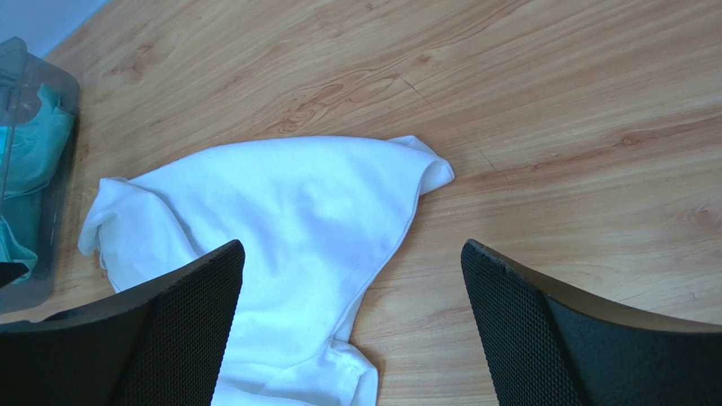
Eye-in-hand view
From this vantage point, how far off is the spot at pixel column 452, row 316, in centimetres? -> From where the picture was taken, the spot at pixel column 452, row 316 is about 26.7 centimetres away.
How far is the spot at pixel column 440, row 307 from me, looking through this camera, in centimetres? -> Relative to the camera, the spot at pixel column 440, row 307 sits at a depth of 27.2 centimetres.
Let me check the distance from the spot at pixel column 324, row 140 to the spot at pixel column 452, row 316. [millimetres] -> The distance from the spot at pixel column 324, row 140 to the spot at pixel column 452, row 316 is 180 millimetres.
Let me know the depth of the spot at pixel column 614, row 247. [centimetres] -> The spot at pixel column 614, row 247 appears at a camera distance of 22.4 centimetres.
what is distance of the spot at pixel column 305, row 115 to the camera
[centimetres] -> The camera is separated from the spot at pixel column 305, row 115 by 35.9 centimetres.
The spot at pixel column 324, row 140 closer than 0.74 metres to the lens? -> Yes.
